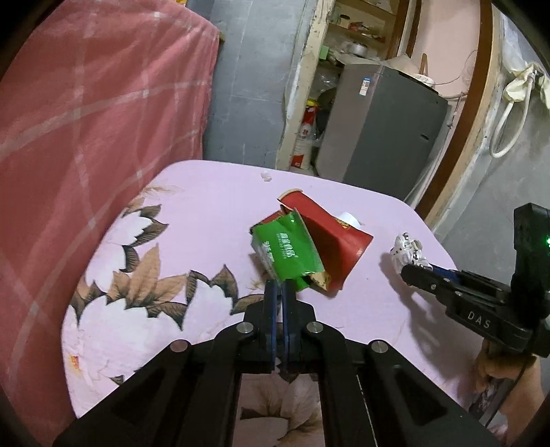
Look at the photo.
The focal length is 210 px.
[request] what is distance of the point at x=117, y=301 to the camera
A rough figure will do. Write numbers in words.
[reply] Twelve centimetres.
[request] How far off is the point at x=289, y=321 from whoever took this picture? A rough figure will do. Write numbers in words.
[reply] Eight centimetres.
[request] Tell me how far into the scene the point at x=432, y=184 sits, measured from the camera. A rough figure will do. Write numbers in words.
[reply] Seventy-four centimetres.
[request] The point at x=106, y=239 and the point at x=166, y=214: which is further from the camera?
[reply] The point at x=166, y=214.
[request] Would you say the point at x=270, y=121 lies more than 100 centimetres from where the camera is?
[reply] No.
